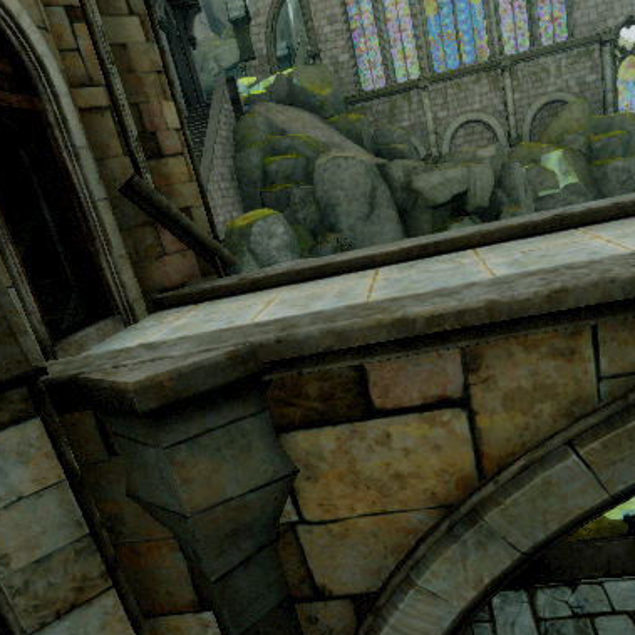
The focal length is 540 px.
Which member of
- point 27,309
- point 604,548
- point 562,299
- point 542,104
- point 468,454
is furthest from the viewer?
point 542,104

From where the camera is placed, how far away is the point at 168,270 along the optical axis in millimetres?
8072

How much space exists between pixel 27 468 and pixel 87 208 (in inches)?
150

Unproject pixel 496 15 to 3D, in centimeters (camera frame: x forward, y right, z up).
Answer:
(3240, 1069, 1761)

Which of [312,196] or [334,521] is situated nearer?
[334,521]

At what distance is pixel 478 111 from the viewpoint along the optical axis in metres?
33.6

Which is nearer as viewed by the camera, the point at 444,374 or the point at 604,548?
the point at 444,374

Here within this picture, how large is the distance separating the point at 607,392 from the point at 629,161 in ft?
100

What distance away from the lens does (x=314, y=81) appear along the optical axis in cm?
3269

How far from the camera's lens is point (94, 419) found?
4626 millimetres

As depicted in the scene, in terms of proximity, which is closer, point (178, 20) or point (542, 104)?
point (178, 20)

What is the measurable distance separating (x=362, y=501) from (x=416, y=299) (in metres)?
1.77

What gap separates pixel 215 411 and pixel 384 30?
34.8m

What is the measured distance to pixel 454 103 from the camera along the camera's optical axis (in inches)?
1330

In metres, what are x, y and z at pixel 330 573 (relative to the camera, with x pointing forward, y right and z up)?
(4.67, 0.13, -2.32)

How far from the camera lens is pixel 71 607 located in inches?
173

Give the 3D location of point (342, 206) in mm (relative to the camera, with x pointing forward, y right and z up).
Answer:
(21513, 1072, 4266)

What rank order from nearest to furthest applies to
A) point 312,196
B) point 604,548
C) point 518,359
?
point 518,359, point 604,548, point 312,196

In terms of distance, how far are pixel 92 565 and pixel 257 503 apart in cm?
148

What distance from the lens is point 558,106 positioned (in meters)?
33.0

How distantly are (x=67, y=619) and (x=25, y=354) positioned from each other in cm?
226

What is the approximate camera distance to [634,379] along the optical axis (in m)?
3.78

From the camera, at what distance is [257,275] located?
25.1 ft
